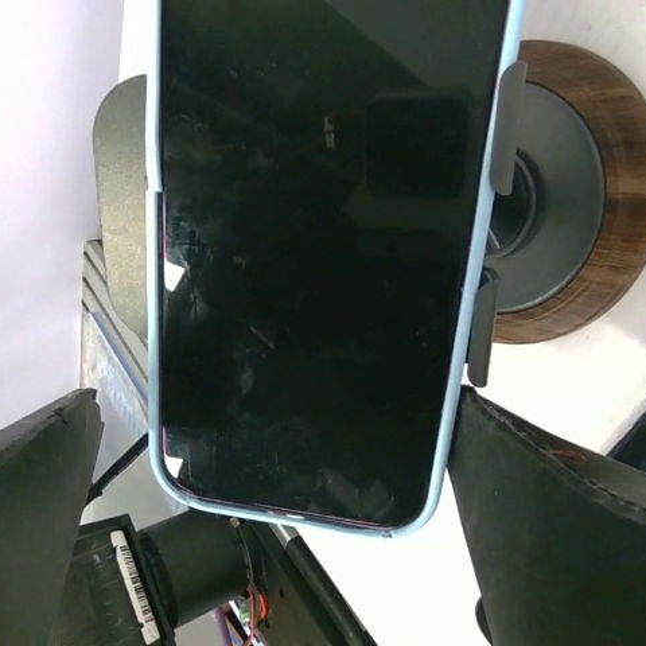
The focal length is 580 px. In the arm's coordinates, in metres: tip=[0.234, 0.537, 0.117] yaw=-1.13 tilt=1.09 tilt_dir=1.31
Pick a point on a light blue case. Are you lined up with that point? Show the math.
Light blue case: pixel (510, 46)
Where the gripper would land if lowered vertically: (492, 339)
Error right in the picture ~ 0.047 m
Error up in the picture ~ 0.078 m
Picture right, in the arm's axes = (cos(yaw), sin(yaw)) = (cos(-1.13), sin(-1.13)) = (0.427, -0.904)
Picture up, in the arm's axes = (-sin(yaw), cos(yaw)) = (0.904, 0.427)
Move = error right * picture right + error up * picture up = 0.047 * (0.427, -0.904) + 0.078 * (0.904, 0.427) = (0.091, -0.009) m
Goal = tip + move = (0.234, 0.537) + (0.091, -0.009) = (0.325, 0.528) m
Length of the move = sqrt(0.091**2 + (-0.009)**2) = 0.091 m
Lined up (within 0.02 m)? 0.091 >= 0.02, so no
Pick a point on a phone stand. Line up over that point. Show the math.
Phone stand: pixel (578, 218)
Where the gripper would land if lowered vertically: (492, 339)
Error right in the picture ~ 0.027 m
Error up in the picture ~ 0.043 m
Picture right, in the arm's axes = (cos(yaw), sin(yaw)) = (cos(-1.13), sin(-1.13)) = (0.427, -0.904)
Picture up, in the arm's axes = (-sin(yaw), cos(yaw)) = (0.904, 0.427)
Move = error right * picture right + error up * picture up = 0.027 * (0.427, -0.904) + 0.043 * (0.904, 0.427) = (0.050, -0.006) m
Goal = tip + move = (0.234, 0.537) + (0.050, -0.006) = (0.284, 0.531) m
Length of the move = sqrt(0.050**2 + (-0.006)**2) = 0.050 m
Lined up to begin with (within 0.02 m)? 0.050 >= 0.02, so no
